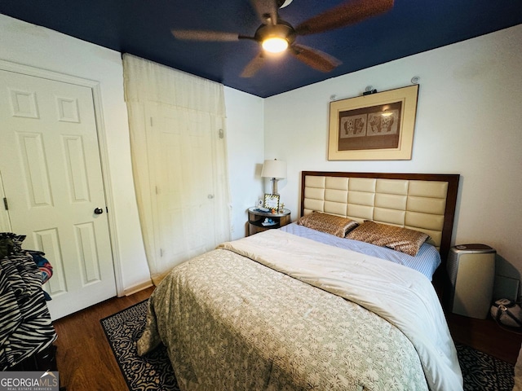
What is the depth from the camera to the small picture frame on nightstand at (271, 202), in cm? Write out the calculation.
Edge pixels: (271, 193), (271, 209)
Real size parallel to the image plane ~ 25.6 cm
Apparent size = 209 - 193 = 16 px
Focal length ~ 210 px
Distance from the camera = focal length * real size / apparent size = 210 * 25.6 / 16 = 336.0 cm
